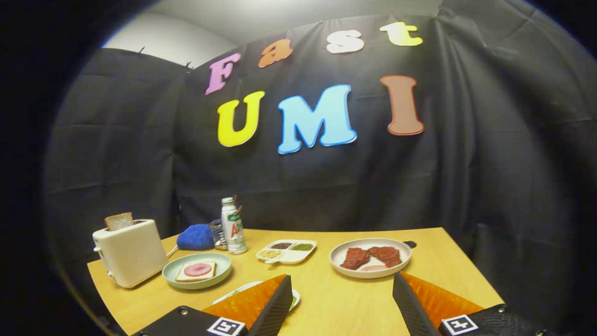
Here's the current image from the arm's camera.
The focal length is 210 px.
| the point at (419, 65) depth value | 58.0 cm. |
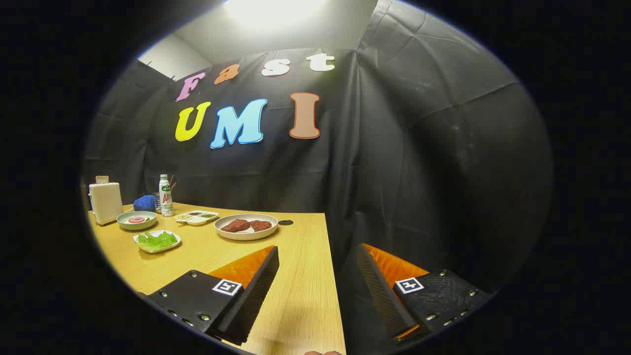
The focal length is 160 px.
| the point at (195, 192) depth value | 64.0 cm. |
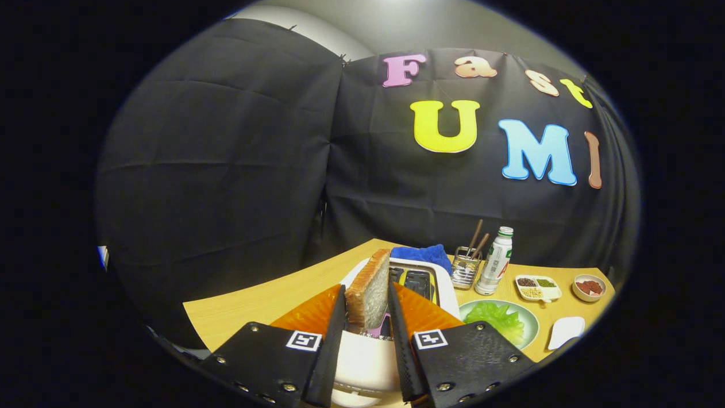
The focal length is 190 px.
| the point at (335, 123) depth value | 101.0 cm. |
